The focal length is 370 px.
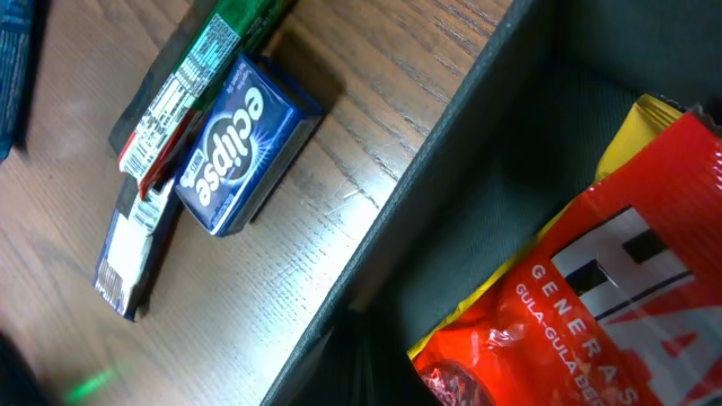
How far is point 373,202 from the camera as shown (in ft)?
0.512

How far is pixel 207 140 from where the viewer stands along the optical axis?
0.163 meters

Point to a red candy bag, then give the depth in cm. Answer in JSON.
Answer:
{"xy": [587, 305], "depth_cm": 8.2}

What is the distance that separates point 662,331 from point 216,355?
0.225 metres

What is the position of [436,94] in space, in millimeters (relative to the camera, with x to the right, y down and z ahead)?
(29, -40, 136)

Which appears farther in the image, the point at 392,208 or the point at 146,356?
the point at 146,356

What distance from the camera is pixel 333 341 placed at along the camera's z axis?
0.076m

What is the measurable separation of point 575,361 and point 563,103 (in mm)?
75

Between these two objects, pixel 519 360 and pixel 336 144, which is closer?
pixel 519 360

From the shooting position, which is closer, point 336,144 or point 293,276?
point 336,144

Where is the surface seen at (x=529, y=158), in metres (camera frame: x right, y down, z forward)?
(0.057, -0.014, 0.120)

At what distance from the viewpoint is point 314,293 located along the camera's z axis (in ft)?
0.591

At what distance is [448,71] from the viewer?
0.433 ft

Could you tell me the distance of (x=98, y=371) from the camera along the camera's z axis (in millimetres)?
303

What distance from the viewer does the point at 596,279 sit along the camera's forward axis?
82 mm

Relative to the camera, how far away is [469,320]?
10.4 cm

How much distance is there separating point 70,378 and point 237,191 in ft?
1.049

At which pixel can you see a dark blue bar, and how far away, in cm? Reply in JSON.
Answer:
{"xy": [130, 254], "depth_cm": 21.4}

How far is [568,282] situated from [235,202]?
130mm

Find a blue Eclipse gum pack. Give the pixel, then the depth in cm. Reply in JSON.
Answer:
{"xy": [243, 140], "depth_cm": 15.2}
